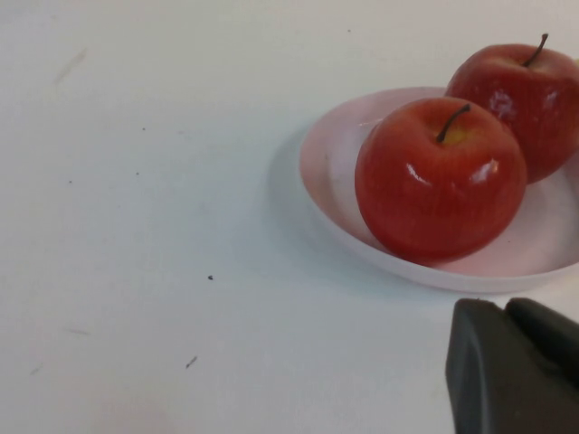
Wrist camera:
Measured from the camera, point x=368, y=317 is 0.259m away.
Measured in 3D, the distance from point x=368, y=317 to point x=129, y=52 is 0.326m.
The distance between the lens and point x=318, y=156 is 0.345m.
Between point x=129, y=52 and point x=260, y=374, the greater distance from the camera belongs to point x=129, y=52.
